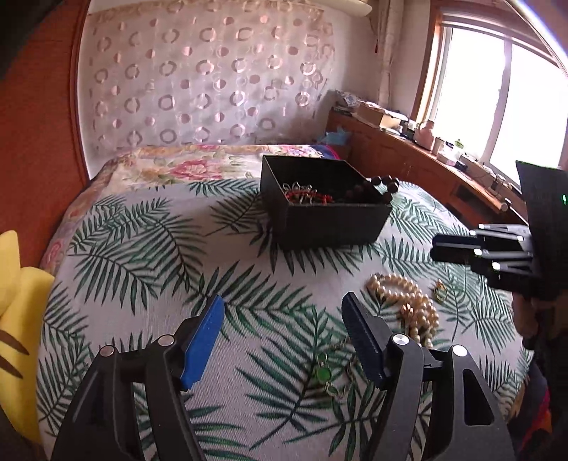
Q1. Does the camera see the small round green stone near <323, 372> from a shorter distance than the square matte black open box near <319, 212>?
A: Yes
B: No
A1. A

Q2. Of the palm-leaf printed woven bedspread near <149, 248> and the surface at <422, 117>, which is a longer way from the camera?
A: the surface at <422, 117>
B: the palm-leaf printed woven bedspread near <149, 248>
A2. A

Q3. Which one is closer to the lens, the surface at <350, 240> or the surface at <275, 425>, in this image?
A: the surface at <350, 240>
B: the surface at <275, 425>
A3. B

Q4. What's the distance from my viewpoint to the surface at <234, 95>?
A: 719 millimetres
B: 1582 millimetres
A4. B

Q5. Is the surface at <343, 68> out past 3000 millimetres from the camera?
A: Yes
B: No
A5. B

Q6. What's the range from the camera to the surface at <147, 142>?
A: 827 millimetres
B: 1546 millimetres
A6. B

